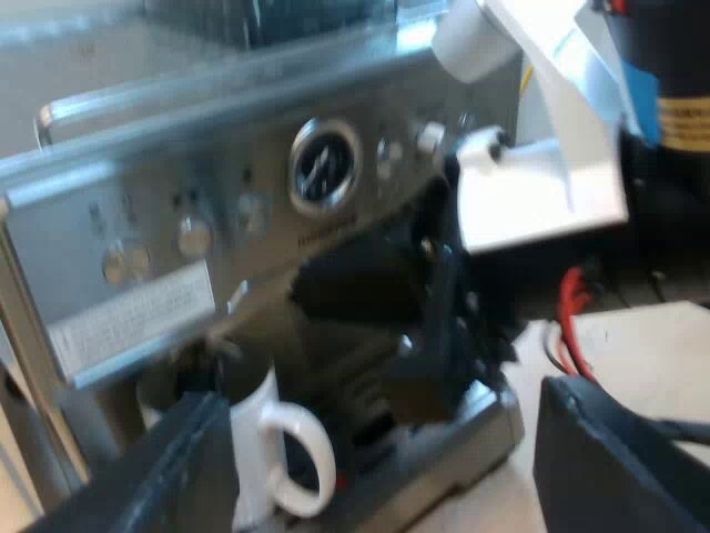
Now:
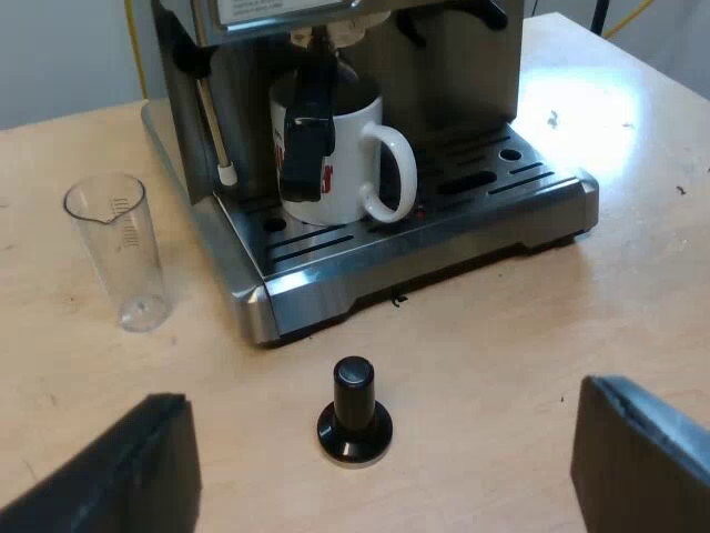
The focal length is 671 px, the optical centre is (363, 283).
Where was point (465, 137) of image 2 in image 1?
[364, 365]
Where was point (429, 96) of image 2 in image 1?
[318, 334]
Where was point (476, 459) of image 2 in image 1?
out of view
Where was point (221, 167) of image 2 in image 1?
hidden
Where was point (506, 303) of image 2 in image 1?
out of view
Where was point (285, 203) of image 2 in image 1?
hidden
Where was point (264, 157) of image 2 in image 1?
hidden
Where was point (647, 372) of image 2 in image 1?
out of view
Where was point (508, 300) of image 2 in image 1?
out of view
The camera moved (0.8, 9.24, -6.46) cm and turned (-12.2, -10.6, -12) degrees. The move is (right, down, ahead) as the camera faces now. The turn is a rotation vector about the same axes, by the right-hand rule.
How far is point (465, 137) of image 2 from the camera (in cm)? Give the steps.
Match in image 1: (364, 365)
Lens distortion: small
With the camera's turn undone = (364, 365) rotated by (12.2, 10.6, 12) degrees = (487, 234)
Shift in y = 234 - 137 = 97 px
Pixels from centre = 234 - 283 = -49 px
Depth = (focal length * move down - pixels from centre * move ahead) / shift = (671 * 9.24 - (-49) * (-6.46)) / 97 = (6200.04 - 316.54) / 97 = 5883.5 / 97 = 60.7 cm
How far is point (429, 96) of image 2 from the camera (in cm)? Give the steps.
Match in image 1: (318, 334)
Lens distortion: small
With the camera's turn undone = (318, 334) rotated by (12.2, 10.6, 12) degrees = (448, 194)
Shift in y = 194 - 96 = 98 px
Pixels from centre = 194 - 283 = -89 px
Depth = (focal length * move down - pixels from centre * move ahead) / shift = (671 * 9.24 - (-89) * (-6.46)) / 98 = (6200.04 - 574.94) / 98 = 5625.1 / 98 = 57.4 cm
